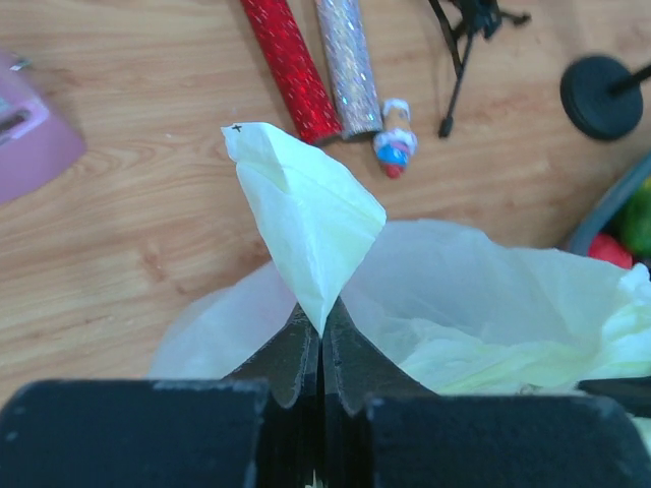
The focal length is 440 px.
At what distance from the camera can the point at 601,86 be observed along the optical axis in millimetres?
514

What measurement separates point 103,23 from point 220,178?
17.6 centimetres

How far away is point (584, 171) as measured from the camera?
0.51 m

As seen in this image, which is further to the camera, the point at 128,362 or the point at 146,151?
the point at 146,151

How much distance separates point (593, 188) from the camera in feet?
1.67

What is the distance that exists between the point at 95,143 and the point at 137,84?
2.63 inches

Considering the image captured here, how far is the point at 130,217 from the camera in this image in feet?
1.24

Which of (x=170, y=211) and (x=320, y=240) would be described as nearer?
(x=320, y=240)

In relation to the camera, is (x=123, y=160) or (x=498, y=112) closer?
(x=123, y=160)

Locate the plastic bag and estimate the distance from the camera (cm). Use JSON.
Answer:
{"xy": [308, 208], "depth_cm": 10.4}

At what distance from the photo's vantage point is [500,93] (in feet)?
1.63

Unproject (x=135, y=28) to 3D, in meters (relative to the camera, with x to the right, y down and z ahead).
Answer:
(-0.175, -0.199, 0.404)

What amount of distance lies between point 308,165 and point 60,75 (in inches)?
14.92

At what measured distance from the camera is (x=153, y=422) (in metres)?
0.03

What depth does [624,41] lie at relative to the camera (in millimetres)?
559

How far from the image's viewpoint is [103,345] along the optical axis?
0.36 m

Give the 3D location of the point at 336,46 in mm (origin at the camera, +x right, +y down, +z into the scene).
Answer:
(10, -187, 416)

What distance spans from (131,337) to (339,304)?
0.29m
